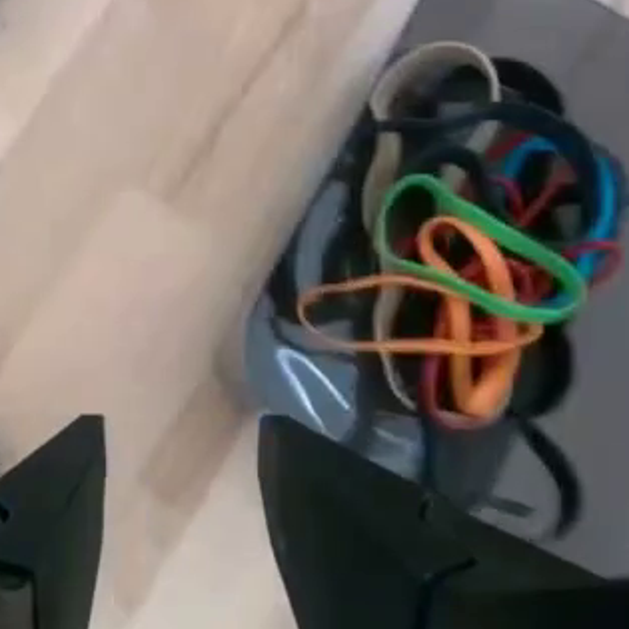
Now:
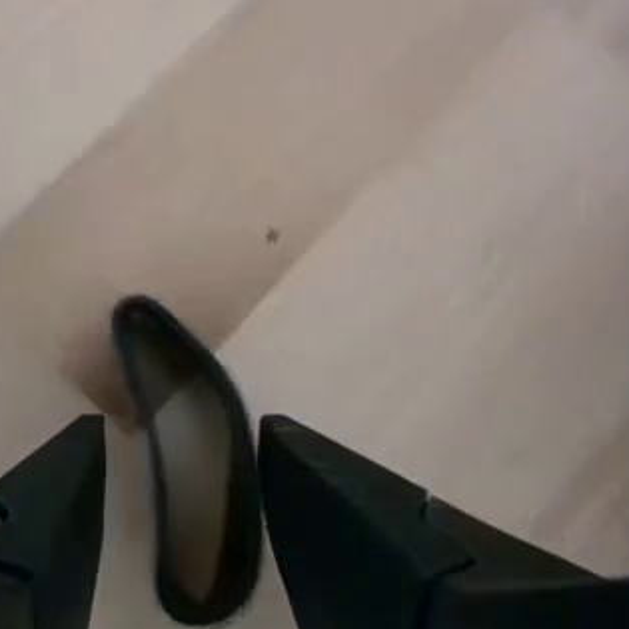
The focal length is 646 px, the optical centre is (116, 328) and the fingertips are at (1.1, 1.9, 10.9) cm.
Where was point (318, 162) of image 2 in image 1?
[13, 297]
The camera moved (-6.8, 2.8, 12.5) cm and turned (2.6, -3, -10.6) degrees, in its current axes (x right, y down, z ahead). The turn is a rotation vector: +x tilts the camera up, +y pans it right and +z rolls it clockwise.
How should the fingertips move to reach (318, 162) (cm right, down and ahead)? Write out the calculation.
Same point in image 1: (13, 297)
Lens distortion: small
With the camera's turn undone = (13, 297) rotated by (-2.6, 3, 10.6) degrees = (52, 311)
Shift in x = 52 − 318 = -266 px
Pixels from centre = 52 − 116 = -64 px
Depth = (focal length × move right − pixels from centre × move ahead) ÷ shift = (646 × (-6.8) − (-64) × 12.5) ÷ (-266) = (-4392.8 − (-800)) ÷ (-266) = -3592.8 ÷ (-266) = 13.5 cm
Right of the camera = (x − centre x) × depth ÷ focal length = (318 − 116) × 13.5 ÷ 646 = 4.2 cm
Down from the camera = (y − centre y) × depth ÷ focal length = (162 − 328) × 13.5 ÷ 646 = -3.5 cm
Offset = (right, down, depth) − fingertips = (4.2, -3.5, 13.5) − (1.1, 1.9, 10.9) = (3.1, -5.4, 2.6) cm
Between the fingers? no
